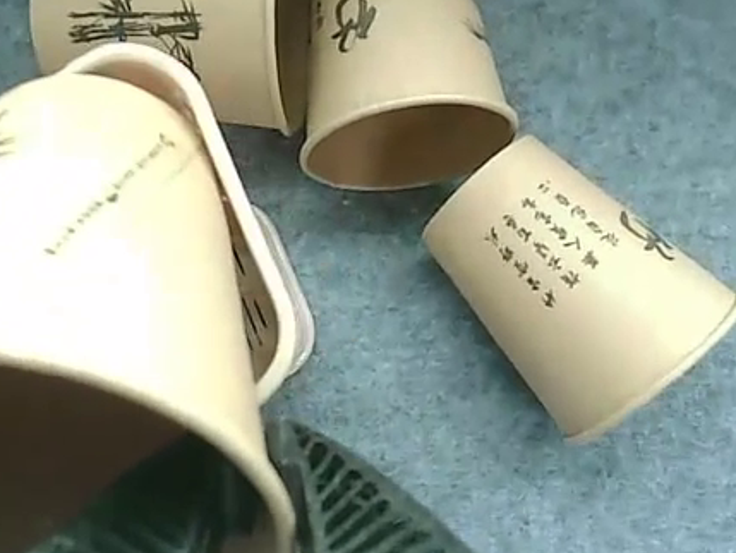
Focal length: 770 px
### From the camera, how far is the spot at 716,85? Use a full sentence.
The camera is separated from the spot at 716,85 by 0.321 m.

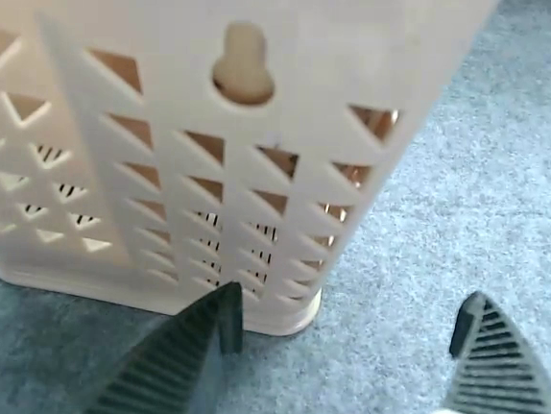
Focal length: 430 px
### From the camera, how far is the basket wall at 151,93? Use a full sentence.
The camera is separated from the basket wall at 151,93 by 0.080 m.

